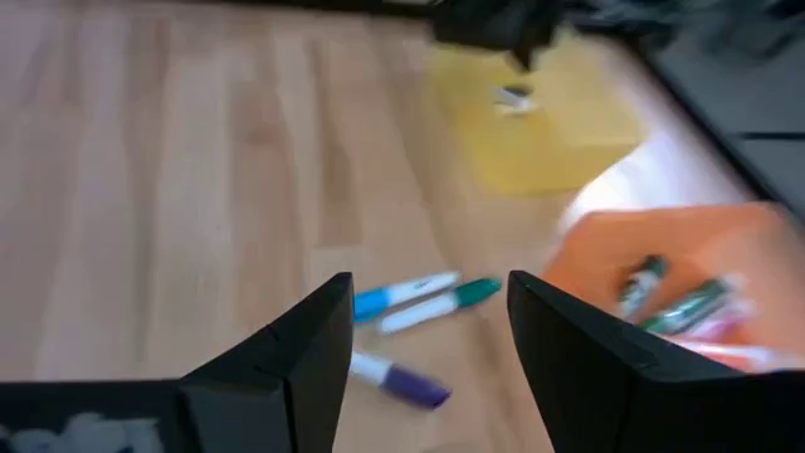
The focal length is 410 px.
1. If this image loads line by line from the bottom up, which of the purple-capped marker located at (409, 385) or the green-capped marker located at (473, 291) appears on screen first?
The purple-capped marker.
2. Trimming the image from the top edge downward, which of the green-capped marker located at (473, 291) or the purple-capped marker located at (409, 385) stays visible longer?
The purple-capped marker.
